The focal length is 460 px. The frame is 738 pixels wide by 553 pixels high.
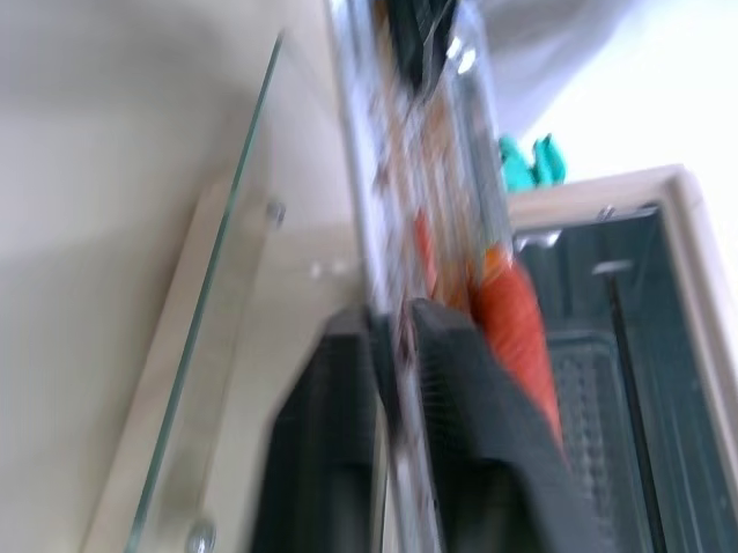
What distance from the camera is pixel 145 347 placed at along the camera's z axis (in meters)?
0.157

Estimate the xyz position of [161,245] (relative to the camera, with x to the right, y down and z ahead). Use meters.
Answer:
(-0.079, -0.012, 0.172)

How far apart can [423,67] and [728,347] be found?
0.165m

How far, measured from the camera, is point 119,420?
0.143 metres

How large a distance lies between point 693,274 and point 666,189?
46 millimetres

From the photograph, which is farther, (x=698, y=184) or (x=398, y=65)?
(x=698, y=184)

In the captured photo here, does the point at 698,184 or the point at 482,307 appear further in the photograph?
the point at 698,184

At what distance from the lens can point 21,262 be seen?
12.7cm

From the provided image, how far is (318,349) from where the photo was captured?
0.252 feet

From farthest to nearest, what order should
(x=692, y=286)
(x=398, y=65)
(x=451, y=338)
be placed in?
(x=692, y=286), (x=398, y=65), (x=451, y=338)

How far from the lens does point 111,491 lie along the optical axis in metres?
0.136

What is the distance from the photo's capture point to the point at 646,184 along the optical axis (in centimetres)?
23.0

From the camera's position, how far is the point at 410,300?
0.332 feet

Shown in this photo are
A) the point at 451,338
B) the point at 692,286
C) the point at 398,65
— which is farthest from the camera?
the point at 692,286

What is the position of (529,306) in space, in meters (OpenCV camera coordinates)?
(0.051, 0.009, 0.145)

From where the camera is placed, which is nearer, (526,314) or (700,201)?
(526,314)

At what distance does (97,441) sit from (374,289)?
101 millimetres

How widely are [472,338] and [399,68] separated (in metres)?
0.087

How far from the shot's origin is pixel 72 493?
12.7 cm

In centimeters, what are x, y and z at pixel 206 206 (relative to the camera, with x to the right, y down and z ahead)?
(-6.9, -3.0, 19.3)

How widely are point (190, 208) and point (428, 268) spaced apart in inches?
4.31

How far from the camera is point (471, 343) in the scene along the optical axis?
0.073m

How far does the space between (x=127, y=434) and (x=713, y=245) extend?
0.804ft
